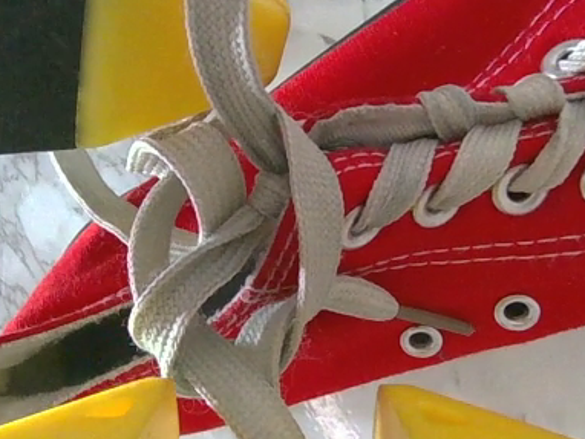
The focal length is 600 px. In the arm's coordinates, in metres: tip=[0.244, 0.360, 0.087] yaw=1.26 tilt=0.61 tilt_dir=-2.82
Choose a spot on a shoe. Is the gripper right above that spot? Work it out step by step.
Shoe: pixel (524, 139)
Where the gripper would land: (282, 408)
Gap right in the image ~ 0.037 m
Gap up in the image ~ 0.043 m
Image right, in the arm's axes = (cos(yaw), sin(yaw)) = (cos(1.26), sin(1.26)) = (0.306, 0.952)
Image up, in the arm's axes = (-sin(yaw), cos(yaw)) = (-0.952, 0.306)
Move = gap right * image right + gap up * image up = 0.037 * (0.306, 0.952) + 0.043 * (-0.952, 0.306) = (-0.030, 0.048) m
New position = tip + move = (0.244, 0.360) + (-0.030, 0.048) = (0.214, 0.408) m
Distance to move = sqrt((-0.030)**2 + 0.048**2) = 0.057 m
Lined up (within 0.02 m)? 0.057 >= 0.02, so no
